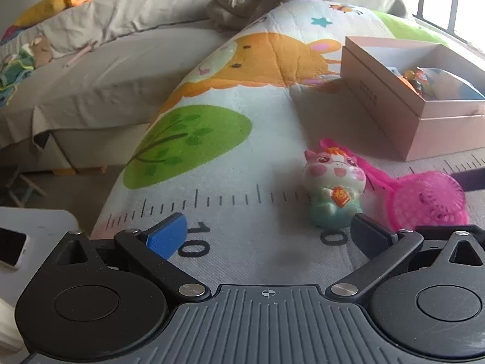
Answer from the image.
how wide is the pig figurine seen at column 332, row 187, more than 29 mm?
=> yes
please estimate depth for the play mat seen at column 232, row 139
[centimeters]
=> 26.5 cm
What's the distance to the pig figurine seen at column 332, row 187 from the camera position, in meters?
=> 0.177 m
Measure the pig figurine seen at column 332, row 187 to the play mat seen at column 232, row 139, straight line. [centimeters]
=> 12.6 cm
